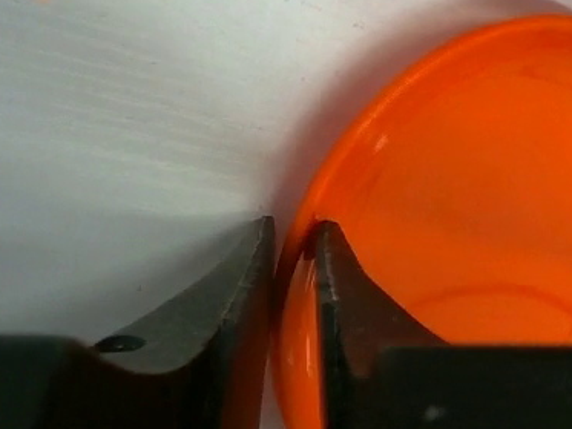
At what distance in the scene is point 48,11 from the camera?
0.114m

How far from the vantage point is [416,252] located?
0.163 metres

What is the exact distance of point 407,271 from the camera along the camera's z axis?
0.164 meters

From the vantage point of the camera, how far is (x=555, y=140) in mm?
166

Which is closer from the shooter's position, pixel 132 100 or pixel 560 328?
pixel 132 100

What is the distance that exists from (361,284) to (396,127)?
56mm

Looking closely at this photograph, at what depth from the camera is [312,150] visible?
5.77 inches

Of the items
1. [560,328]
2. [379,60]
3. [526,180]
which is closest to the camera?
[379,60]

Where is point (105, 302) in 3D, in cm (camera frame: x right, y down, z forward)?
(-4.1, 2.0, 14.0)

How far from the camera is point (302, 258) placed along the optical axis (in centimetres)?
14.8

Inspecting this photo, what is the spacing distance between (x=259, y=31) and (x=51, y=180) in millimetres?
54

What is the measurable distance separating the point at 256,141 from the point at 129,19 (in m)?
0.039

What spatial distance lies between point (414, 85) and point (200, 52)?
0.171ft

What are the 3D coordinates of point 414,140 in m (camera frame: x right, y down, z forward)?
(0.033, -0.019, 0.150)

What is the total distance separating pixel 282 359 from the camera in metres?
0.155

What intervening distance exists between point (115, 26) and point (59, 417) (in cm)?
10.0

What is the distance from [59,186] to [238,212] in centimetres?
4.0

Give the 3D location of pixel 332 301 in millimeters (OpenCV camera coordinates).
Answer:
(7, 14, 97)

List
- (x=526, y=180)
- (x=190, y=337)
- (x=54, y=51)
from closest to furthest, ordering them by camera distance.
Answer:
(x=190, y=337) → (x=54, y=51) → (x=526, y=180)

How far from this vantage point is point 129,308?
0.468 feet

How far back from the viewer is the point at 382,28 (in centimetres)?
14.3

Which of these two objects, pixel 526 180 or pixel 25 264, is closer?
pixel 25 264

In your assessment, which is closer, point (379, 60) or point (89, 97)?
point (89, 97)
